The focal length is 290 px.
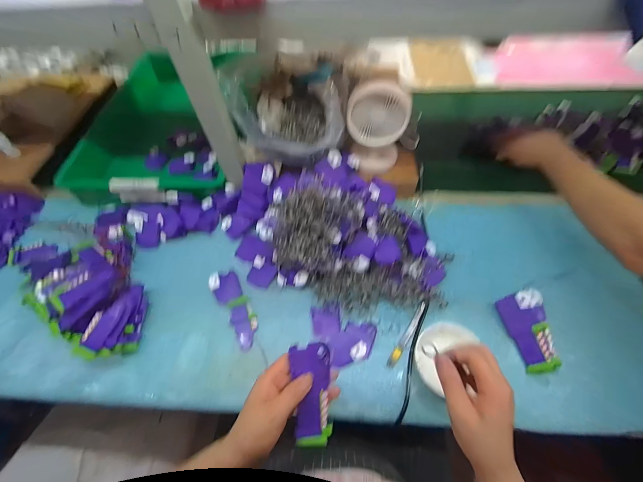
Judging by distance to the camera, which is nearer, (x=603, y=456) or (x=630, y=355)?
(x=630, y=355)

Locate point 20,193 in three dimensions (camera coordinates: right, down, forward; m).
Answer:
(-0.693, -0.109, 0.677)

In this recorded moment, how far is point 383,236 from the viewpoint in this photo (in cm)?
52.6

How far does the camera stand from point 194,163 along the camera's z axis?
2.396ft

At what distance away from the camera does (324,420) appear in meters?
0.361

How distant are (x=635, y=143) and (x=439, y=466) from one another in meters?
0.810

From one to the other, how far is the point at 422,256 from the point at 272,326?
294 millimetres

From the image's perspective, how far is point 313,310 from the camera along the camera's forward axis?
526mm

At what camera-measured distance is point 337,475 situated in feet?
1.231

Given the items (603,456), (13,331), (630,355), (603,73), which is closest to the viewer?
(630,355)

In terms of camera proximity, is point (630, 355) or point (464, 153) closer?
point (630, 355)

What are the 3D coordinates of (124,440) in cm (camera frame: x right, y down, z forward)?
(-59.0, 59.8, 88.4)

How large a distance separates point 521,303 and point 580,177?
0.794ft

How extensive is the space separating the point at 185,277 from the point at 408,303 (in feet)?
1.388

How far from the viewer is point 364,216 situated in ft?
1.785

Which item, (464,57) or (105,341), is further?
(464,57)

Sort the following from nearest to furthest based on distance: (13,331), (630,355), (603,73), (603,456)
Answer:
(630,355) → (13,331) → (603,456) → (603,73)

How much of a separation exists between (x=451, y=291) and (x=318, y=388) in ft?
1.013

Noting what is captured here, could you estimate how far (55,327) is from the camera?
0.484 m

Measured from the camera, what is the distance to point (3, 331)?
0.543 meters

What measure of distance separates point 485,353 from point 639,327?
35.2 cm

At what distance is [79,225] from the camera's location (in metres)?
0.662

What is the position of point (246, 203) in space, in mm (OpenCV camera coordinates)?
(-155, -76, 606)
